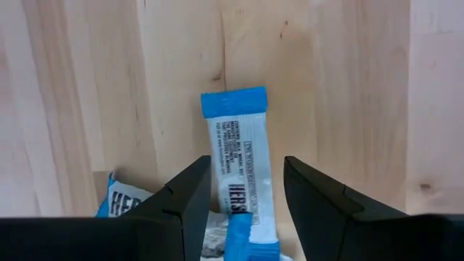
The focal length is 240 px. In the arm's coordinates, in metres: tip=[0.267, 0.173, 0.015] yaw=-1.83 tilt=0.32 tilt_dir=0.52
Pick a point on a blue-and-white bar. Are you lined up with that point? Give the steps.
Blue-and-white bar: at (239, 163)
Going straight down, the gripper lands at: (256, 162)
Gap right in the image ≈ -0.008 m
Gap up in the image ≈ -0.001 m
Image right, in the arm's axes = (cos(yaw), sin(yaw)) = (cos(-1.83), sin(-1.83)) = (-0.256, -0.967)
Image up, in the arm's axes = (-sin(yaw), cos(yaw)) = (0.967, -0.256)
Move = gap right · image right + gap up · image up = -0.008 · (-0.256, -0.967) + (-0.001) · (0.967, -0.256) = (0.001, 0.008) m
New position = tip + move = (0.267, 0.173) + (0.001, 0.008) = (0.268, 0.181) m
Distance to move = √(0.001² + 0.008²) = 0.008 m
Lined up (within 0.02 m)? 0.008 < 0.02, so yes
